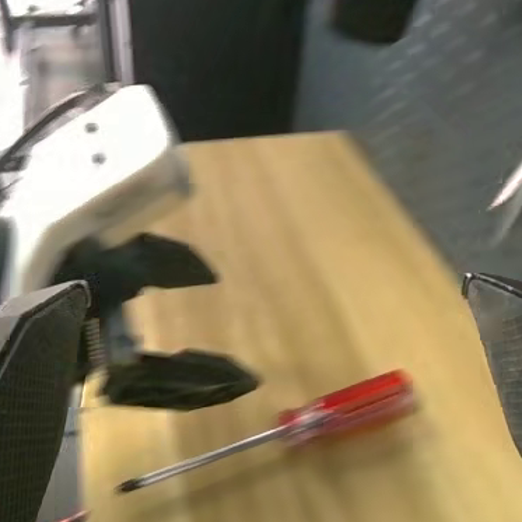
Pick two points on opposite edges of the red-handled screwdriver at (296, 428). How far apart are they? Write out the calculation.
Real span ≈ 17.2 cm
Opposite edges: (116, 488), (412, 390)
Span in the image = sqrt((412 - 116)^2 + (488 - 390)^2) = 312 px
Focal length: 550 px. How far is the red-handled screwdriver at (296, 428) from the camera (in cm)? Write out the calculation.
Distance = focal length * real span / span in the image = 550 * 17.2 / 312 = 30.3 cm
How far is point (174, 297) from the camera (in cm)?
39.1
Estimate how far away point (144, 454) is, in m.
0.301
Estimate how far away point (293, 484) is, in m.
0.289
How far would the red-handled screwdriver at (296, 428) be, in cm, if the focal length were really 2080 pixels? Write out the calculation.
Distance = focal length * real span / span in the image = 2080 * 17.2 / 312 = 114.7 cm
